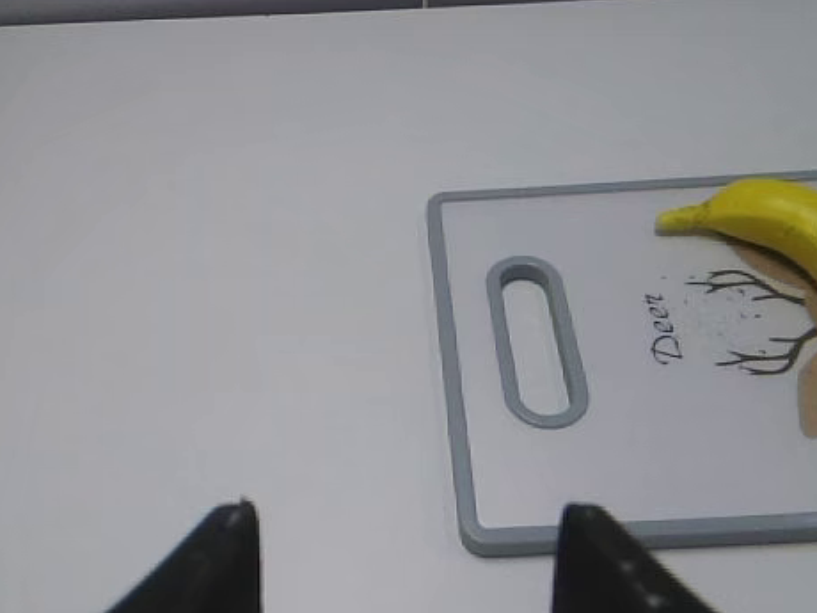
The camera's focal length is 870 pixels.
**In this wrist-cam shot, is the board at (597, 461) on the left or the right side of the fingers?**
right

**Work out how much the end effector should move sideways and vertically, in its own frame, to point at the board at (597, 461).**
right 90 mm, down 117 mm

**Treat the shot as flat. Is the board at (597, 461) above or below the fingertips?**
above

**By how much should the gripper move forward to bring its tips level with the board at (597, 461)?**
249 mm

